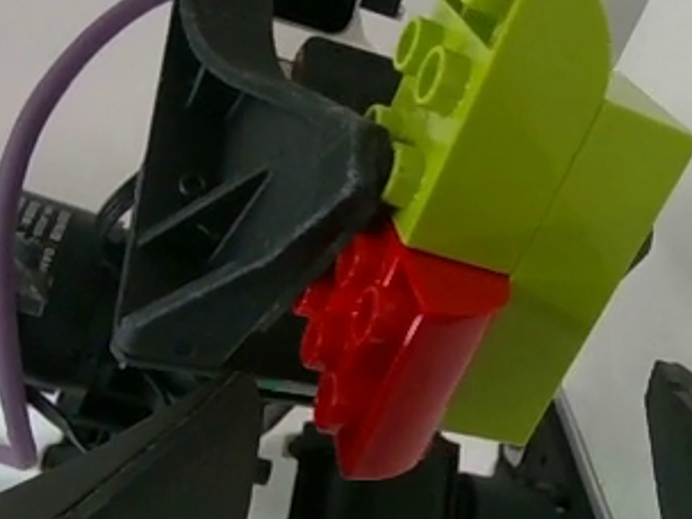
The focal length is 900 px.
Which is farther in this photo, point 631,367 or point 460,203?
point 631,367

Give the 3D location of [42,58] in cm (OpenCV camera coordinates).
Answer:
(-19.9, -13.4, 63.4)

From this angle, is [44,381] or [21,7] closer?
[44,381]

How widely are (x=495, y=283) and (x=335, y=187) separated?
28 millimetres

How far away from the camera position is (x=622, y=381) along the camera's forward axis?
0.47 m

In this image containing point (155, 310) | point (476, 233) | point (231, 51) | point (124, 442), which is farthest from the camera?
point (231, 51)

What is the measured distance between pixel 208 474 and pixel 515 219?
57mm

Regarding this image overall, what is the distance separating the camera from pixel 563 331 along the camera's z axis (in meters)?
0.15

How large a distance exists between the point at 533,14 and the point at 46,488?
8.4 centimetres

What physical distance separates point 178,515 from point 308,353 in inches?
1.68

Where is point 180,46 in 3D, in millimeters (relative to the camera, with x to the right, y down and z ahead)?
(-39, -51, 225)

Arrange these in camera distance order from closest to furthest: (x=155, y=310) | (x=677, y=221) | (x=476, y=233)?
(x=476, y=233)
(x=155, y=310)
(x=677, y=221)

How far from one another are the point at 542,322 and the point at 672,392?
0.088 ft

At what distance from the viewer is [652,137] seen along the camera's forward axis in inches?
5.22

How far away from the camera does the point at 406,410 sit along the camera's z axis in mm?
133

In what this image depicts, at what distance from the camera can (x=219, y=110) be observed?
0.21 m

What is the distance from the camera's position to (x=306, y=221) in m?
0.15

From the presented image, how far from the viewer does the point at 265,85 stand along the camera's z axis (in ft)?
0.57

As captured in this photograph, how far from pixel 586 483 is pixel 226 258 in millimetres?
335

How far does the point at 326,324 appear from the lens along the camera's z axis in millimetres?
145

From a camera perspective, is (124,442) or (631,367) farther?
(631,367)

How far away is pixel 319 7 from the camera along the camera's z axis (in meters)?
0.28

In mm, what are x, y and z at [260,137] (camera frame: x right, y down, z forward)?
(-16, -24, 183)
